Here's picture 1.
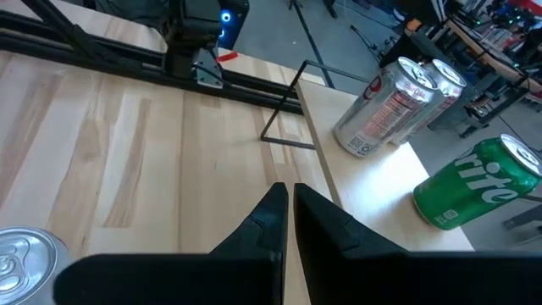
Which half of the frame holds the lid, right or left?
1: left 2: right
1
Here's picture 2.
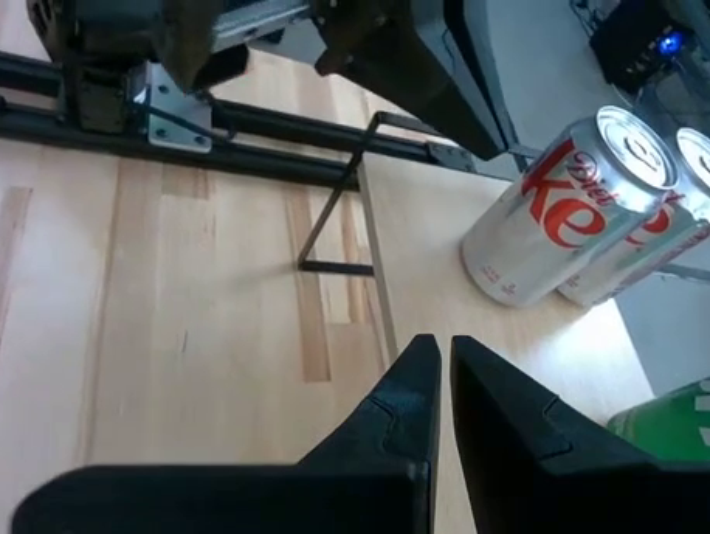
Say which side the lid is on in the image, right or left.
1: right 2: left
1
